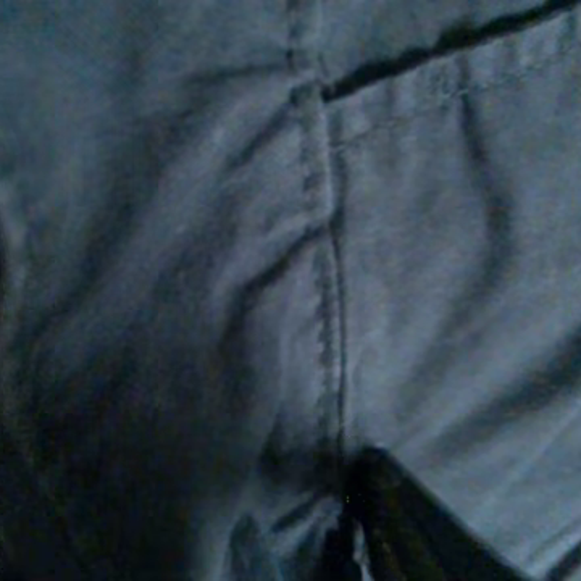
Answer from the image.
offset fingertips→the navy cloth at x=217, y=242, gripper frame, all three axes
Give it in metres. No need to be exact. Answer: left: 0.01 / up: 0.04 / forward: 0.02
